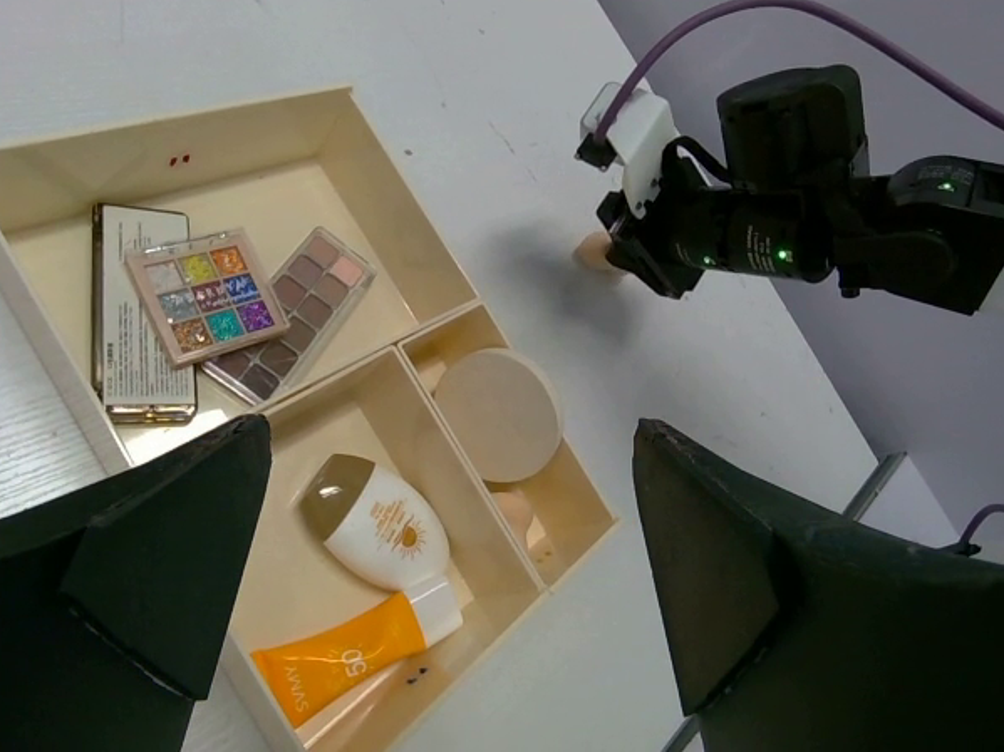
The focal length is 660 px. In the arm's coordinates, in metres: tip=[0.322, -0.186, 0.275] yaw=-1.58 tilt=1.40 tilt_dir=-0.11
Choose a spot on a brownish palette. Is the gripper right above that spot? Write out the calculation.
Brownish palette: at (292, 317)
Going straight down, the gripper lands at: (210, 580)
Gap right in the image ≈ 0.017 m
Gap up in the image ≈ 0.159 m
Image right, in the arm's axes = (cos(yaw), sin(yaw)) = (cos(-1.58), sin(-1.58)) = (-0.009, -1.000)
Image up, in the arm's axes = (-sin(yaw), cos(yaw)) = (1.000, -0.009)
Move = gap right × image right + gap up × image up = 0.017 × (-0.009, -1.000) + 0.159 × (1.000, -0.009) = (0.159, -0.018) m
New position = tip + move = (0.322, -0.186) + (0.159, -0.018) = (0.481, -0.204) m
Distance to move = √(0.159² + (-0.018)²) = 0.160 m
Lined up (within 0.02 m)? 0.160 ≥ 0.02, so no
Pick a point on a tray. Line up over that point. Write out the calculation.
Tray: at (267, 141)
Going straight down, the gripper lands at: (210, 580)
Gap right in the image ≈ -0.024 m (as if seen from straight overhead; perspective puts the point's pixel right of the landing spot)
Gap up in the image ≈ 0.264 m
Image right, in the arm's axes = (cos(yaw), sin(yaw)) = (cos(-1.58), sin(-1.58)) = (-0.009, -1.000)
Image up, in the arm's axes = (-sin(yaw), cos(yaw)) = (1.000, -0.009)
Move = gap right × image right + gap up × image up = -0.024 × (-0.009, -1.000) + 0.264 × (1.000, -0.009) = (0.264, 0.022) m
New position = tip + move = (0.322, -0.186) + (0.264, 0.022) = (0.586, -0.164) m
Distance to move = √(0.264² + 0.022²) = 0.265 m
Lined up to begin with (within 0.02 m)? 0.265 ≥ 0.02, so no
